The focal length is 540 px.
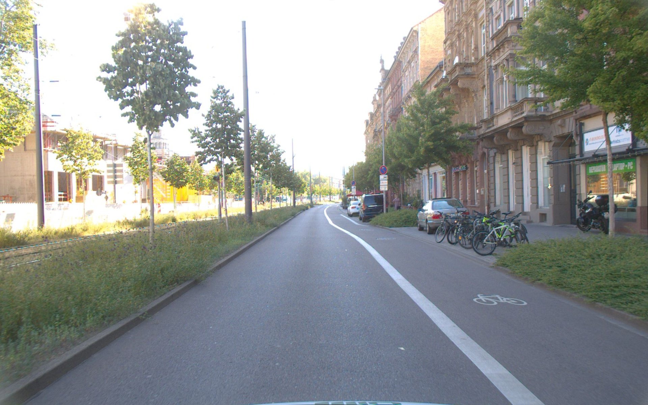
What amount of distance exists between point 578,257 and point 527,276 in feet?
3.35

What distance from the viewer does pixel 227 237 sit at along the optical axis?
18.9m

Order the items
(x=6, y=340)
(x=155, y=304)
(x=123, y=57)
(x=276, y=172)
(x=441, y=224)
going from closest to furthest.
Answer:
(x=6, y=340) → (x=155, y=304) → (x=123, y=57) → (x=441, y=224) → (x=276, y=172)

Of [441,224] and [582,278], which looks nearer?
[582,278]

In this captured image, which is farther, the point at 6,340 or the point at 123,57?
the point at 123,57

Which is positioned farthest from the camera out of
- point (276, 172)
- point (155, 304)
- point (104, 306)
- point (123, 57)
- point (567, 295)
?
point (276, 172)

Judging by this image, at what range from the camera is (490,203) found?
34208mm

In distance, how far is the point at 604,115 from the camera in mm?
11990

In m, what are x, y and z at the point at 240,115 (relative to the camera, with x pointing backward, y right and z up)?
(-21.28, -3.47, 3.12)

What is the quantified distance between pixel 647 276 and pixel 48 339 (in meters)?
7.68

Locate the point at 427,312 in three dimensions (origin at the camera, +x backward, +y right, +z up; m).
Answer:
(-7.65, 1.38, -1.52)

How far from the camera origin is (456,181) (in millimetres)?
43299

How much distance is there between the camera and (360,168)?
61.5 metres

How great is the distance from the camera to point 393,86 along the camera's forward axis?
260ft

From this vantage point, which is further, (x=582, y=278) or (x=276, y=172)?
(x=276, y=172)

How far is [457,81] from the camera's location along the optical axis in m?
37.7

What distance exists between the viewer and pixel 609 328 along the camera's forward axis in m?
6.77

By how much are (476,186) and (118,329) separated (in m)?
35.2

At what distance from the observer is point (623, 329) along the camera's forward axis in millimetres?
6732

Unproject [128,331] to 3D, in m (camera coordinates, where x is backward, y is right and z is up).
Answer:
(-6.17, -2.28, -1.43)

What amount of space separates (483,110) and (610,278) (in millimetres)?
29707

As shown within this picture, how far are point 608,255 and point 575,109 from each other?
14.9 feet

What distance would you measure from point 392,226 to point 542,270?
20314 millimetres
